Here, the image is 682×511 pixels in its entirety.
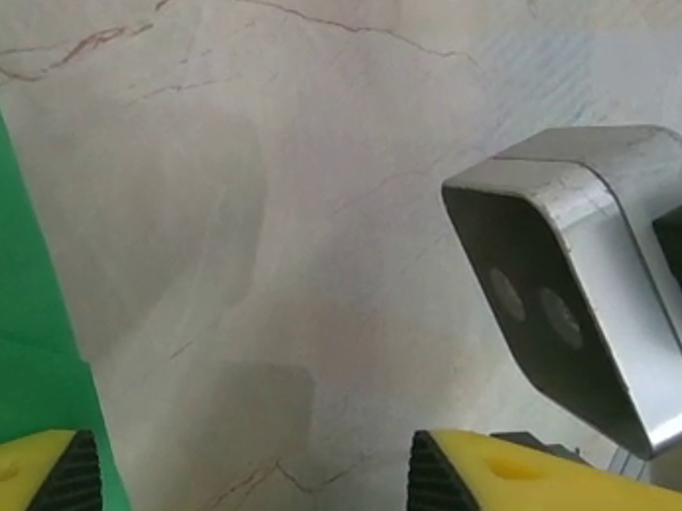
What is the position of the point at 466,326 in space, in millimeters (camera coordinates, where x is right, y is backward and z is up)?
(33, -215, -18)

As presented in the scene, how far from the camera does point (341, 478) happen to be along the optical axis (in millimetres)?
167

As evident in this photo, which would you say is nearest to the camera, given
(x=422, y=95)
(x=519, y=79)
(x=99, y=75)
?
(x=99, y=75)

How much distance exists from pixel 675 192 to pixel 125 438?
0.265 ft

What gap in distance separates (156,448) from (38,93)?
2.22 inches

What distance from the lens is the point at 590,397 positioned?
0.119 m

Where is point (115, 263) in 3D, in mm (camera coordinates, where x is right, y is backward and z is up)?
(-31, -104, -1)

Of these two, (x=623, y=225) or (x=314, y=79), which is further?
(x=314, y=79)

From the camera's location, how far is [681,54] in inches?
16.66

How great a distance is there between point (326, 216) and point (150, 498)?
5.9 centimetres

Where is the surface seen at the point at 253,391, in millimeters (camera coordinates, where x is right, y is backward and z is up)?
(-15, -136, -23)

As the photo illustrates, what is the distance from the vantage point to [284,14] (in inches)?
5.02

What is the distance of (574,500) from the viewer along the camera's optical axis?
76 millimetres

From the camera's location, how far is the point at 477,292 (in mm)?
219

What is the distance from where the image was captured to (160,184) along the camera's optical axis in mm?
108

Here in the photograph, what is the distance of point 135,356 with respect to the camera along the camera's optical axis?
0.110 m

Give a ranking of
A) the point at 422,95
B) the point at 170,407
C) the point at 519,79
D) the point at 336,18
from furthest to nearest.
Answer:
the point at 519,79, the point at 422,95, the point at 336,18, the point at 170,407

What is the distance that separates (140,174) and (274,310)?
0.042 meters

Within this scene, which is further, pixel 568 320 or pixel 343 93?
pixel 343 93

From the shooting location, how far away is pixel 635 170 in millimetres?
103

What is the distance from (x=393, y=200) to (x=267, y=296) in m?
0.046

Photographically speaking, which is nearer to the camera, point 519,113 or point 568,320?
point 568,320

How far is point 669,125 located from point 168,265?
1.211 feet
